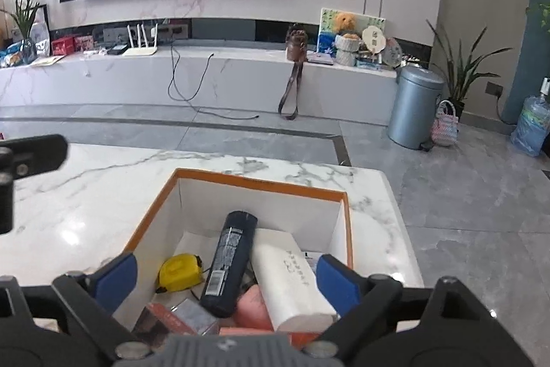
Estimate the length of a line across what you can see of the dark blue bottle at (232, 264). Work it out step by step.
True size ≈ 3.9 cm
Edges: (213, 258), (246, 269)
Size in pixels = √((246 - 213)² + (269 - 258)²) = 35 px
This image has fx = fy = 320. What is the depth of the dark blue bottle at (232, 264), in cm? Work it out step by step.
Distance = focal length × true size / size in pixels = 320 × 3.9 / 35 = 35.7 cm
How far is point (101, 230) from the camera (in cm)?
46.0
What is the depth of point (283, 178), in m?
0.57
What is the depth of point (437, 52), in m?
1.56
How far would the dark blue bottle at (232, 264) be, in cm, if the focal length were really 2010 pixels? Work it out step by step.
Distance = focal length × true size / size in pixels = 2010 × 3.9 / 35 = 224.0 cm
